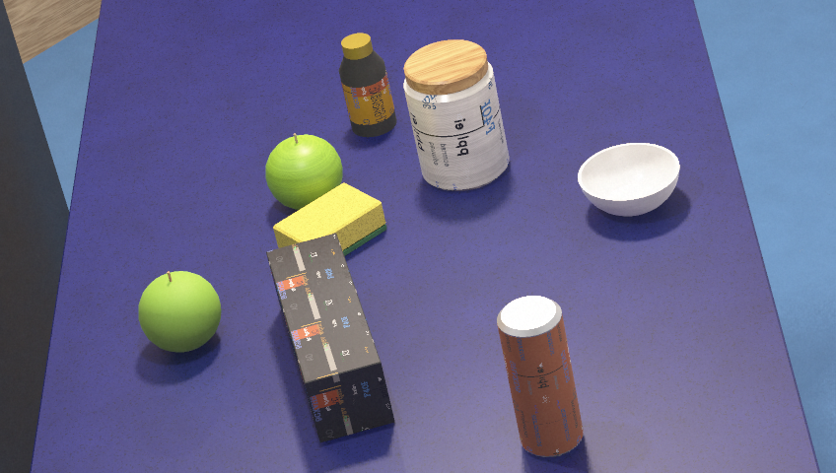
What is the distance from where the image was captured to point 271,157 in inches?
92.75

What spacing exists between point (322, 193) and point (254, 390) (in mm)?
268

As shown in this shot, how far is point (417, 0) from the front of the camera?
2687 mm

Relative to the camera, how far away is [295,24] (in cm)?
269.2

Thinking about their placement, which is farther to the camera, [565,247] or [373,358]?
[565,247]

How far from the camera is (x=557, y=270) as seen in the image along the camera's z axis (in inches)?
87.45

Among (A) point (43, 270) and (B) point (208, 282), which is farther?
(A) point (43, 270)

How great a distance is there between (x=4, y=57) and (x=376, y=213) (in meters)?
0.811

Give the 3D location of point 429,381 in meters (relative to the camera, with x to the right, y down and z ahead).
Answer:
(0.010, 0.127, 2.119)

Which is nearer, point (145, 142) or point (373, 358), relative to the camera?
point (373, 358)

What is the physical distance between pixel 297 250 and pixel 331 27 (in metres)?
0.529

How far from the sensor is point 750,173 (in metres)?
3.984

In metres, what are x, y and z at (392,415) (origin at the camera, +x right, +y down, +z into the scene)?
(-0.022, 0.153, 2.076)

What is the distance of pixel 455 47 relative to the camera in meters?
2.333

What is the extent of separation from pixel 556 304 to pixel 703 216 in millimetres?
342

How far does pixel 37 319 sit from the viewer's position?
2890mm

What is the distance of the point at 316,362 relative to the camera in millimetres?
2059
